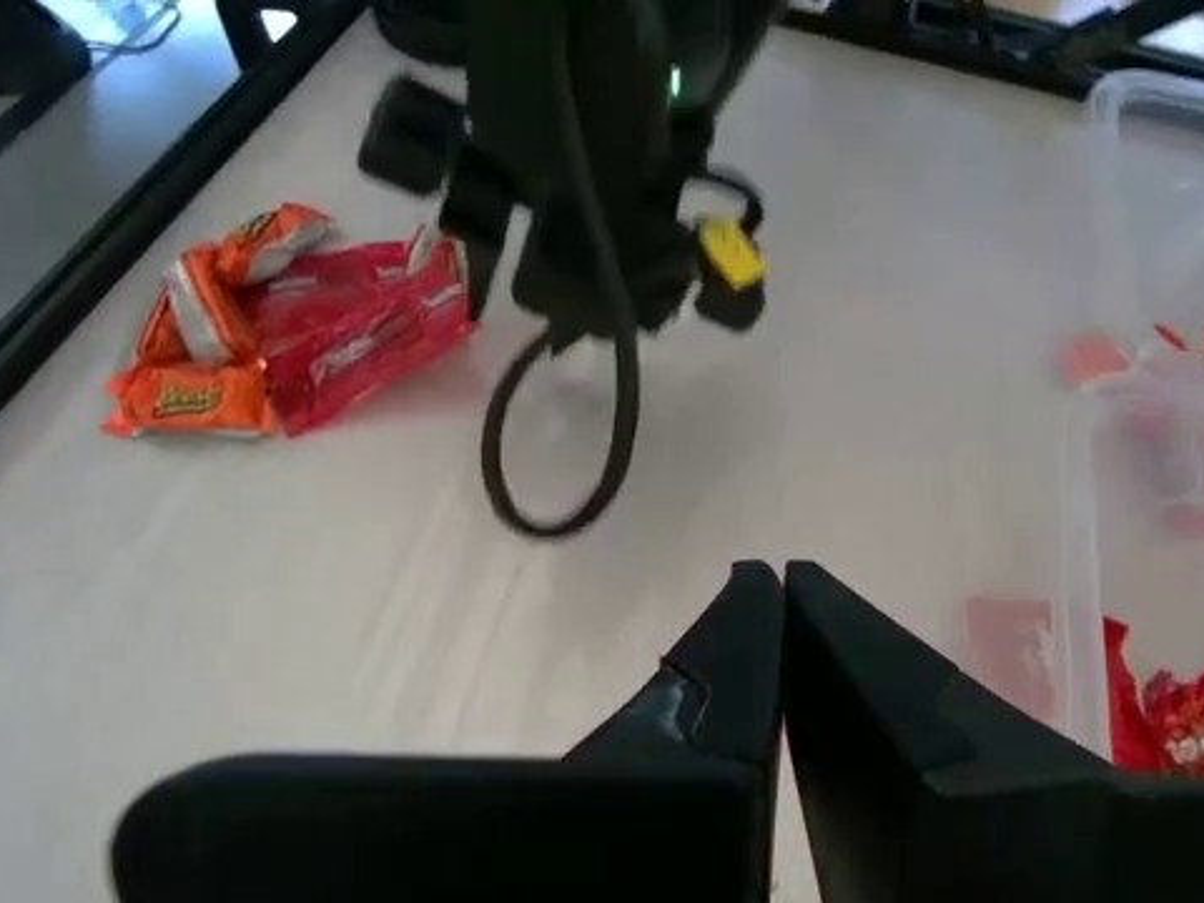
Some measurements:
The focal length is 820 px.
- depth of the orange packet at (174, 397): 39.0 centimetres
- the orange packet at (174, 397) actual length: 7.2 centimetres
